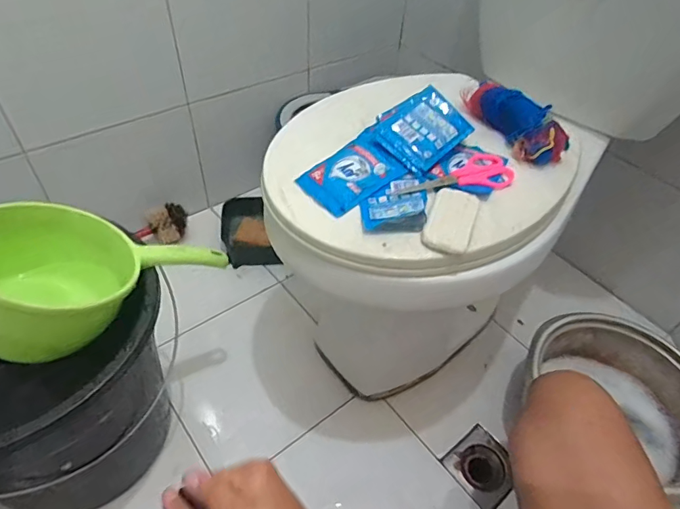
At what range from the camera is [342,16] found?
4.456ft

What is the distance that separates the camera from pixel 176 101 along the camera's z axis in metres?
0.936

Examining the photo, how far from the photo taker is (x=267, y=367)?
867 millimetres

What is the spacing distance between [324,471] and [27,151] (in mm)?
756

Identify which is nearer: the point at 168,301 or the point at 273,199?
the point at 273,199

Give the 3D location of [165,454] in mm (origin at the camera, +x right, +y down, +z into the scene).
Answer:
(-282, 325, 751)

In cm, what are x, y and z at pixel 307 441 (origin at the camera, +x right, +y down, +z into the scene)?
(-5.4, 31.9, 78.1)

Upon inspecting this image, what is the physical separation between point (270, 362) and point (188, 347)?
0.155 m

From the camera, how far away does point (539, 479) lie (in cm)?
51.0

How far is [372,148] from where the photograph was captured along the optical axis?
54.6 cm

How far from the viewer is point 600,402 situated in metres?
0.542

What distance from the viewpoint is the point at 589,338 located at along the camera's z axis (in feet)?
2.654

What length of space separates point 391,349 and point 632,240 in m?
0.557

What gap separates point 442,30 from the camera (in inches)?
43.92

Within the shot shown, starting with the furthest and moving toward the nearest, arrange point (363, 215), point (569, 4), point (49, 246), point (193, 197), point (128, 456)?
point (193, 197), point (128, 456), point (569, 4), point (49, 246), point (363, 215)

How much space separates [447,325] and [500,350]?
0.376 feet

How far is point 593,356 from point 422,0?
0.923m

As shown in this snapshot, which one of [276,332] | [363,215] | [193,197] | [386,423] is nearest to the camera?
[363,215]

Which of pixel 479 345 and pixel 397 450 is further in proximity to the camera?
pixel 479 345

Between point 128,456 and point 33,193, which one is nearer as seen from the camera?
point 128,456

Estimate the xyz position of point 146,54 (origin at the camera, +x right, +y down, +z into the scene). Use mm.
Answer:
(-357, -370, 856)

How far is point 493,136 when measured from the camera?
1.985 feet

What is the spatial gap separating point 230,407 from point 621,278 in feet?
2.887
